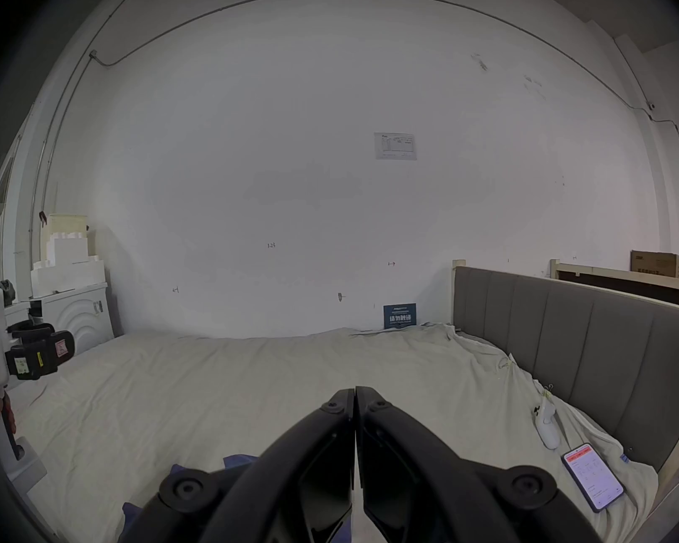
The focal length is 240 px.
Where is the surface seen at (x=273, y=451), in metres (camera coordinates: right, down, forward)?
(-0.021, 0.053, 0.056)

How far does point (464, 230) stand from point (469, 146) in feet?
1.72

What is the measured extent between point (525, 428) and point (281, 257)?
1.18m

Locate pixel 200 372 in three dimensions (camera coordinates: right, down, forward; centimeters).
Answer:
(-52.2, 35.9, 73.7)

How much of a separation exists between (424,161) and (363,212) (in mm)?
452

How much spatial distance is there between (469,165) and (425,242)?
21.56 inches

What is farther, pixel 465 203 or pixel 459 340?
pixel 465 203

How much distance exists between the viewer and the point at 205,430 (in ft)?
1.43

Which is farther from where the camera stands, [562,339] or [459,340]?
[459,340]

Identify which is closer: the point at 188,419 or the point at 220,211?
the point at 188,419

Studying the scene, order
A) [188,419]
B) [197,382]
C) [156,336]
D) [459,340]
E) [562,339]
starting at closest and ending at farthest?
[562,339] < [188,419] < [197,382] < [459,340] < [156,336]

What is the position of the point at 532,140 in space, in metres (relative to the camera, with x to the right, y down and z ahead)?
(1.296, -0.945, 1.123)

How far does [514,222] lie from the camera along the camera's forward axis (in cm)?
117.6

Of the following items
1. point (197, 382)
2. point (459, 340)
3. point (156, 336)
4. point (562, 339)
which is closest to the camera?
point (562, 339)

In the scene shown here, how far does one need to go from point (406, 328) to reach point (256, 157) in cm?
119.3

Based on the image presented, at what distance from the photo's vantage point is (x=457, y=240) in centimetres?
119.0

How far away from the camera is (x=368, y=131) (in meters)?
1.15

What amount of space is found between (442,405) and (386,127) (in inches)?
51.16

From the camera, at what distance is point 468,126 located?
1.13m

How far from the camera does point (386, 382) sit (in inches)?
25.09

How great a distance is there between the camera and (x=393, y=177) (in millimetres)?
1167

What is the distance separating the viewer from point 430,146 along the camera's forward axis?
115.1 centimetres

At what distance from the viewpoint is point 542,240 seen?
1.18 m
